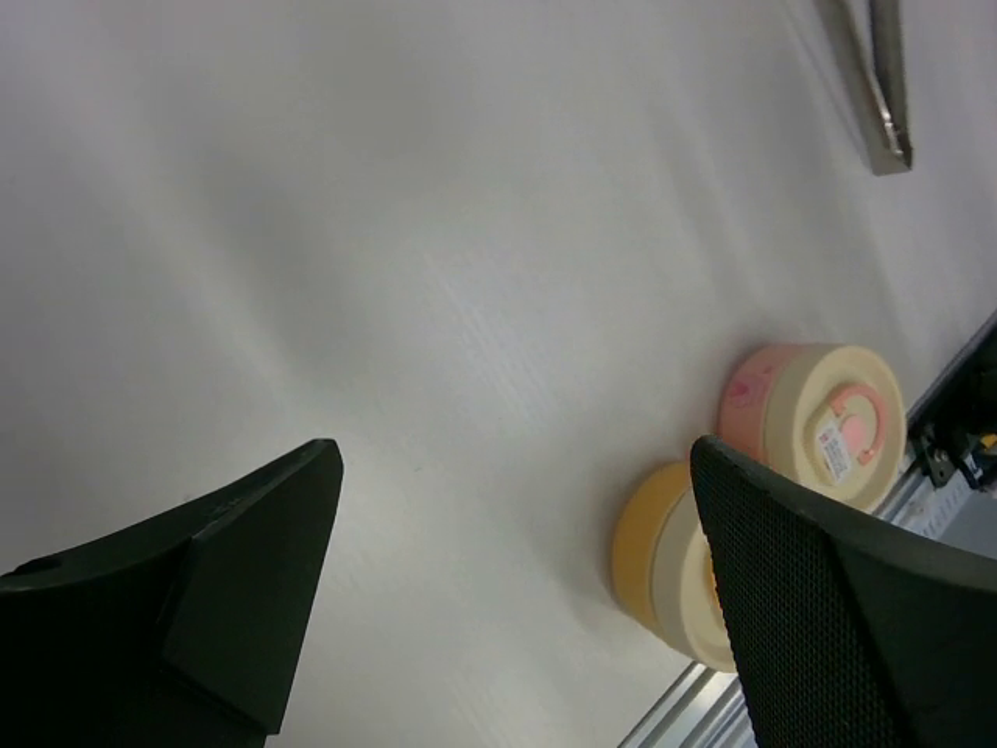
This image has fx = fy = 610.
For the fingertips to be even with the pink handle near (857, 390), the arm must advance 16.6 centimeters.
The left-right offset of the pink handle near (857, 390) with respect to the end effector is 22.6 centimeters right.
